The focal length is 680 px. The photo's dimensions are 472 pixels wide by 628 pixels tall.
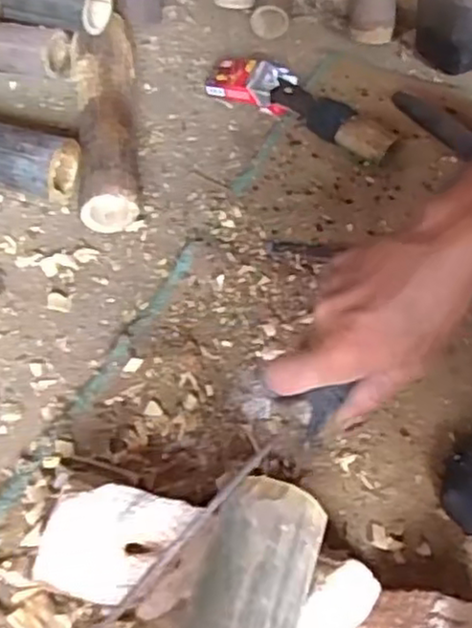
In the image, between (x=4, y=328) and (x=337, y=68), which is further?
(x=337, y=68)

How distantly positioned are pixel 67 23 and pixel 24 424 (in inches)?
18.92

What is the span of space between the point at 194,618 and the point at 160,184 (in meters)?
0.457

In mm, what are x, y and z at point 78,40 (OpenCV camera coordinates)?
(-195, -338, 806)

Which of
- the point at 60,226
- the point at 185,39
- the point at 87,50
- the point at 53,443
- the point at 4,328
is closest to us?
the point at 53,443

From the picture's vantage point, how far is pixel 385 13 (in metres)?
0.861

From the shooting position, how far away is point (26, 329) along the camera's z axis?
2.138 feet

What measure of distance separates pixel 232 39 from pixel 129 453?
59.5 cm

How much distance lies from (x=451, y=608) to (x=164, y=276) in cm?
36.7

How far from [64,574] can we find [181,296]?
25.1 cm

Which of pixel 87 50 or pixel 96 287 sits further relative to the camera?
pixel 87 50

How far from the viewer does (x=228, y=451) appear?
57.9 centimetres

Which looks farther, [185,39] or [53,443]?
[185,39]

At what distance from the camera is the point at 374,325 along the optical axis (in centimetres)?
41.1

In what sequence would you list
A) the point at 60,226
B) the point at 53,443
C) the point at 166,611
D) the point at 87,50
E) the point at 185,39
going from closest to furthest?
the point at 166,611 < the point at 53,443 < the point at 60,226 < the point at 87,50 < the point at 185,39

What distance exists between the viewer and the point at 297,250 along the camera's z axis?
695mm

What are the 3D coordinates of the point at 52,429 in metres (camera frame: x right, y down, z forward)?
(-0.145, 0.085, 0.594)

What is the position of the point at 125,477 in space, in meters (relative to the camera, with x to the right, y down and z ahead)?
(-0.081, 0.116, 0.562)

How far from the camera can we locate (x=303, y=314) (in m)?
0.655

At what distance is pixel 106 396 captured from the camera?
1.996 feet

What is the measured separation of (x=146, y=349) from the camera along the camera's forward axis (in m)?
0.621

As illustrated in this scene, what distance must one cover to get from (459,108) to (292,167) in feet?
0.801

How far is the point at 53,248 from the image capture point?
0.702 metres
